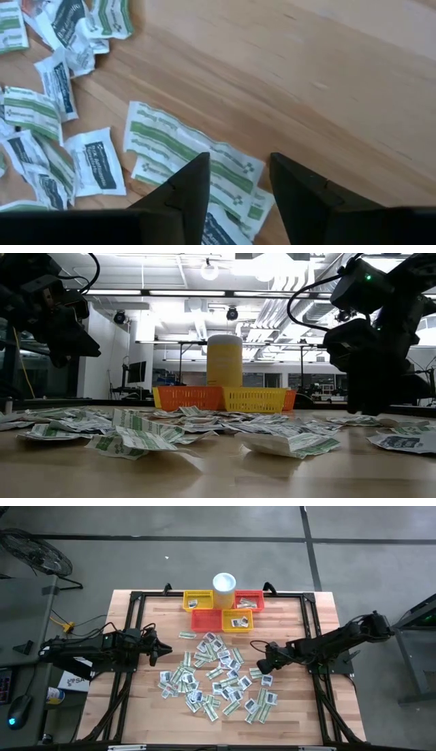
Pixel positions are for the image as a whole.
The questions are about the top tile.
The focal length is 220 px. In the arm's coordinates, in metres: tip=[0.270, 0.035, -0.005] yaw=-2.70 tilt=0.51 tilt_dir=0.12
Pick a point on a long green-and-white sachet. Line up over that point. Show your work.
Long green-and-white sachet: at (188, 147)
Where the gripper would land: (245, 158)
Error right in the picture ≈ -0.035 m
Error up in the picture ≈ 0.001 m
Picture right, in the arm's axes = (cos(yaw), sin(yaw)) = (cos(-2.70), sin(-2.70)) = (-0.904, -0.427)
Picture up, in the arm's axes = (-sin(yaw), cos(yaw)) = (0.427, -0.904)
Move = error right * picture right + error up * picture up = -0.035 * (-0.904, -0.427) + 0.001 * (0.427, -0.904) = (0.032, 0.014) m
New position = tip + move = (0.270, 0.035) + (0.032, 0.014) = (0.302, 0.049) m
Length of the move = sqrt(0.032^2 + 0.014^2) = 0.035 m
Lined up before the move (within 0.02 m)? 0.035 >= 0.02, so no
